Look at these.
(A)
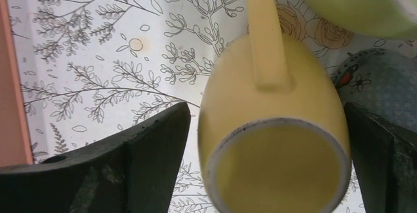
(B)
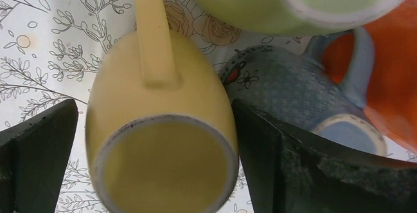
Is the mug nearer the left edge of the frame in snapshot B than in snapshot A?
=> yes
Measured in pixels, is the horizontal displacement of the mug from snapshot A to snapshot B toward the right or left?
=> left
